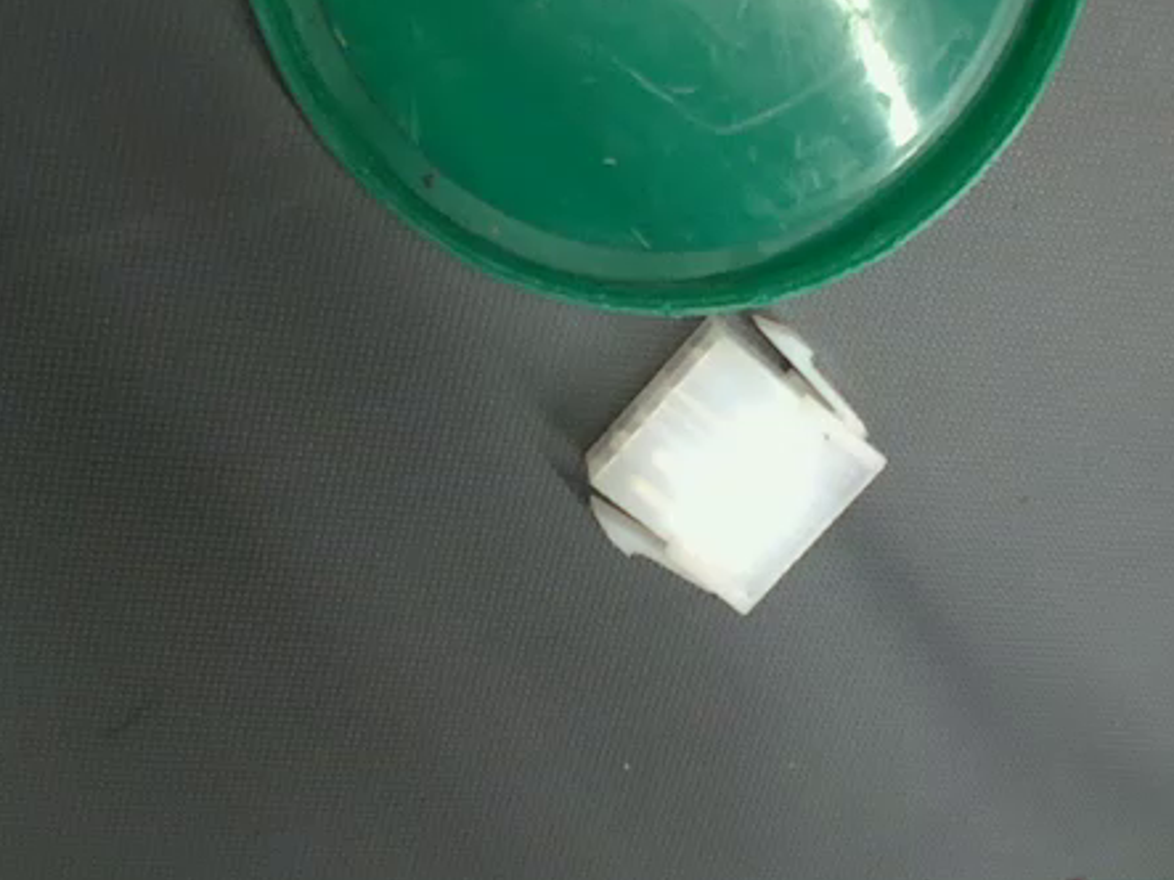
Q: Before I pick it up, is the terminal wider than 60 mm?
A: no
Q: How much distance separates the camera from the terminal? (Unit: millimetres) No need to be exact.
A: 180 mm
